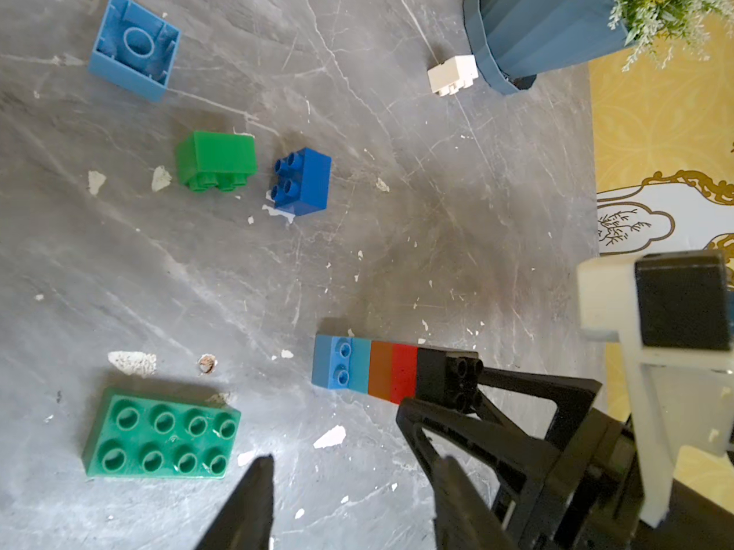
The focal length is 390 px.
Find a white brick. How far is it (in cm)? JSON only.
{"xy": [452, 75], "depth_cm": 34.8}
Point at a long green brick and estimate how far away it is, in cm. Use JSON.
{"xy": [162, 433], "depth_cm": 17.8}
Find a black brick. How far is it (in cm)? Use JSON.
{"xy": [430, 369], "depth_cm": 21.2}
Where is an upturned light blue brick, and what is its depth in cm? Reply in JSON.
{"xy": [134, 44], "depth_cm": 18.8}
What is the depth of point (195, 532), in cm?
20.8
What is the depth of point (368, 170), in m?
0.305
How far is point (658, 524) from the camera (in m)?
0.151
